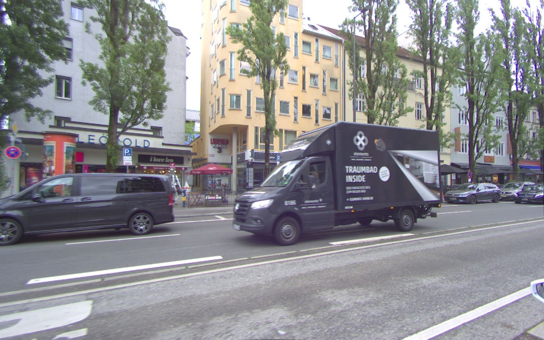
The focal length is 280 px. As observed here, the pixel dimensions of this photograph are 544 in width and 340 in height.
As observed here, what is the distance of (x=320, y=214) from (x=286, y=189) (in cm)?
112

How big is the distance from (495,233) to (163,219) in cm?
963

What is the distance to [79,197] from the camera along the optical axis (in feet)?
26.3

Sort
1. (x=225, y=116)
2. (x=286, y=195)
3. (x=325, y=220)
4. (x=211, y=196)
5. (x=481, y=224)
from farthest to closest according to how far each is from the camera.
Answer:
1. (x=225, y=116)
2. (x=211, y=196)
3. (x=481, y=224)
4. (x=325, y=220)
5. (x=286, y=195)

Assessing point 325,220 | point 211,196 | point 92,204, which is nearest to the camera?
point 325,220

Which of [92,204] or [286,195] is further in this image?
[92,204]

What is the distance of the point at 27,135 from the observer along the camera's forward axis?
19621 millimetres

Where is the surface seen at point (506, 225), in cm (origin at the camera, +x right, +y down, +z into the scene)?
(723, 159, 869)

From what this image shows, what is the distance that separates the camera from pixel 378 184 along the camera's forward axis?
825 cm

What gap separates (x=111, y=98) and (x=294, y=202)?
13.0m

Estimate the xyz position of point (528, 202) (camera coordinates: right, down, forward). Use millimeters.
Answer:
(16297, 1891, 17895)

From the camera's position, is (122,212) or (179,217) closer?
(122,212)

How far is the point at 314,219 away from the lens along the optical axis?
7335 millimetres

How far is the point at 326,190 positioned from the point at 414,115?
32319mm

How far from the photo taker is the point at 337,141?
7735 mm

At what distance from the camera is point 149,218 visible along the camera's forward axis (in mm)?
8902

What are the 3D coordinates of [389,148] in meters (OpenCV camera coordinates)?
(3.53, -0.69, 8.55)

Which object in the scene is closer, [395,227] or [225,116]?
[395,227]

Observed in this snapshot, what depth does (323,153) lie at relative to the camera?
7779mm

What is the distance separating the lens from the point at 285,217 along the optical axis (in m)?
6.91

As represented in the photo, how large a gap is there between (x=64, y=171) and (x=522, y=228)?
62.9 feet

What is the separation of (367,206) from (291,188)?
2.51 metres

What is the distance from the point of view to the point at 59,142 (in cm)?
1431
